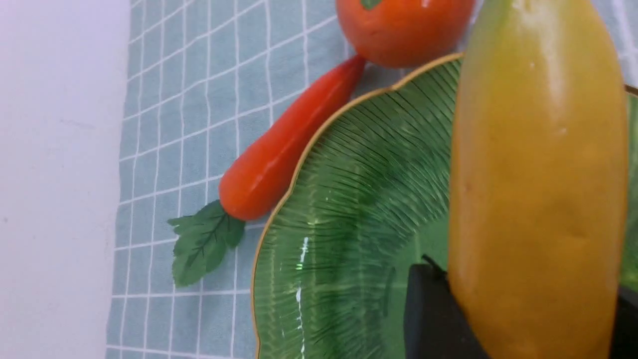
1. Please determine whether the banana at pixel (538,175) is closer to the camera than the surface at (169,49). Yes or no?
yes
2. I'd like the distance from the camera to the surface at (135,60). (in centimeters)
around 55.5 centimeters
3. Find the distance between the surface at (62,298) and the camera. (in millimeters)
around 444 millimeters
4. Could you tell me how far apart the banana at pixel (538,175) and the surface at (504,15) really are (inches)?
around 1.3 inches
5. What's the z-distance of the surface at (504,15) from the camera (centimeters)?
around 8.8 centimeters
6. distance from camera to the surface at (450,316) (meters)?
around 0.091 meters
